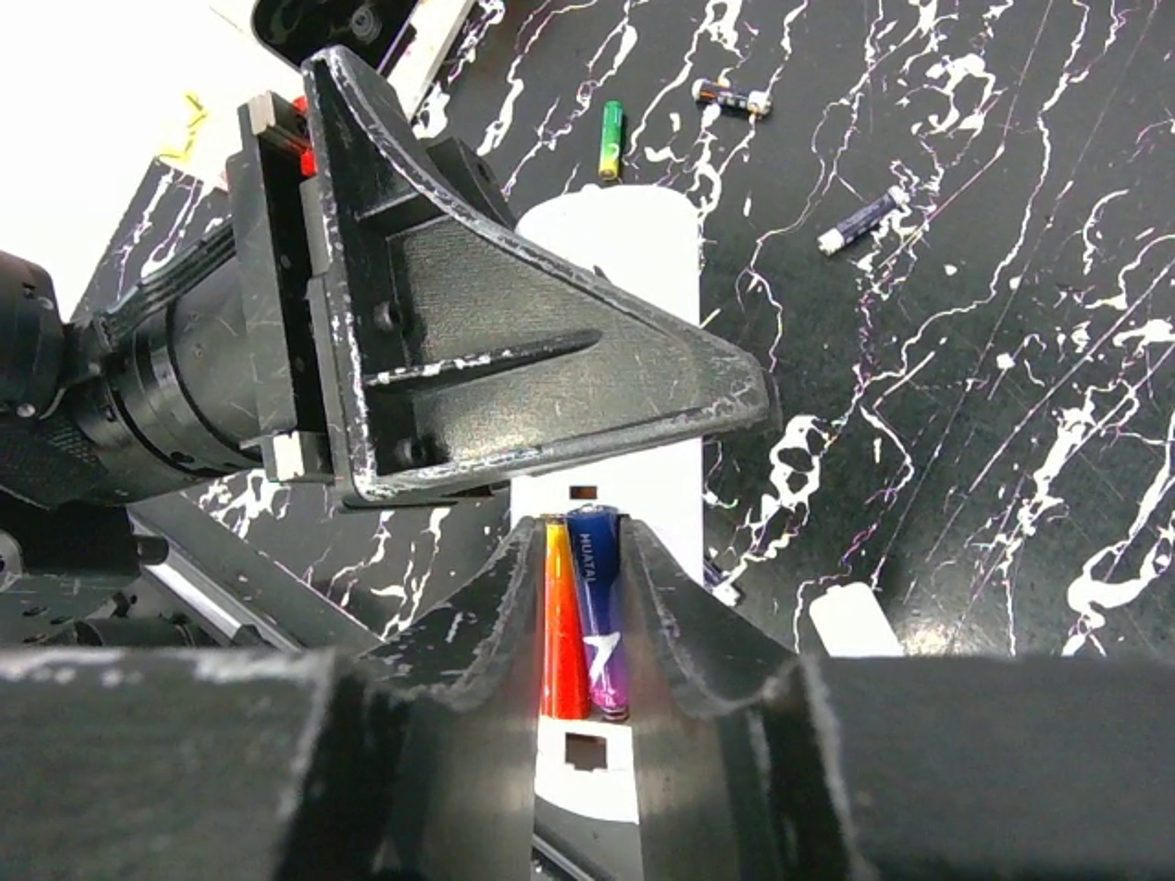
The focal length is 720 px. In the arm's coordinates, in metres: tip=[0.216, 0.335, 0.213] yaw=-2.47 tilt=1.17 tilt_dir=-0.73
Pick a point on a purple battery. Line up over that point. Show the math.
Purple battery: at (593, 527)
Going straight down, the gripper lands at: (586, 542)
Error right in the picture ≈ 0.002 m
Error up in the picture ≈ 0.003 m
Picture right, in the arm's axes = (cos(yaw), sin(yaw)) = (cos(-2.47), sin(-2.47)) = (-0.783, -0.622)
Picture up, in the arm's axes = (-sin(yaw), cos(yaw)) = (0.622, -0.783)
Move = error right × picture right + error up × picture up = 0.002 × (-0.783, -0.622) + 0.003 × (0.622, -0.783) = (0.000, -0.004) m
New position = tip + move = (0.216, 0.335) + (0.000, -0.004) = (0.216, 0.331) m
Distance to move = √(0.000² + (-0.004)²) = 0.004 m
Lined up before the move (within 0.02 m)? 0.004 < 0.02, so yes
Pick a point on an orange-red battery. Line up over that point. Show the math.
Orange-red battery: at (564, 665)
Going straight down, the gripper lands at: (586, 542)
Error right in the picture ≈ -0.009 m
Error up in the picture ≈ -0.025 m
Picture right, in the arm's axes = (cos(yaw), sin(yaw)) = (cos(-2.47), sin(-2.47)) = (-0.783, -0.622)
Picture up, in the arm's axes = (-sin(yaw), cos(yaw)) = (0.622, -0.783)
Move = error right × picture right + error up × picture up = -0.009 × (-0.783, -0.622) + (-0.025) × (0.622, -0.783) = (-0.009, 0.025) m
New position = tip + move = (0.216, 0.335) + (-0.009, 0.025) = (0.207, 0.360) m
Distance to move = √((-0.009)² + 0.025²) = 0.027 m
Lined up before the move (within 0.02 m)? 0.027 ≥ 0.02, so no
